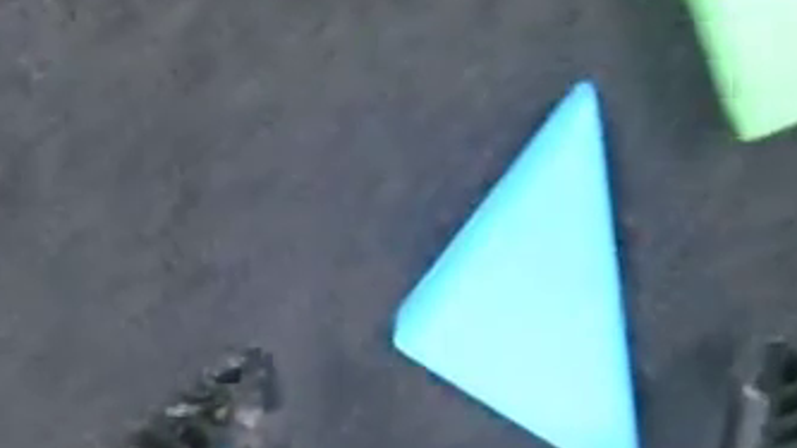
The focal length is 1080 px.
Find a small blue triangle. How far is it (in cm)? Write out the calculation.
Pixel: (518, 317)
Opposite edges: (399, 311), (618, 285)
Size in the image = √((618 - 399)² + (311 - 285)²) = 221 px
Real size ≈ 2.5 cm
Depth = focal length · real size / size in the image = 1080 · 2.5 / 221 = 12.2 cm
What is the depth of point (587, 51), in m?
0.111
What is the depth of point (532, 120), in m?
0.115
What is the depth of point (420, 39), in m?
0.111
